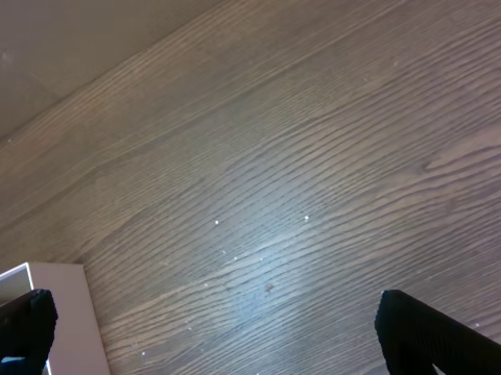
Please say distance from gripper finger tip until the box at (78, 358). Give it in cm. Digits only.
38.2
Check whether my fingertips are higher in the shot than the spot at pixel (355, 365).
yes
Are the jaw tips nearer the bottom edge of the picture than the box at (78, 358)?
no
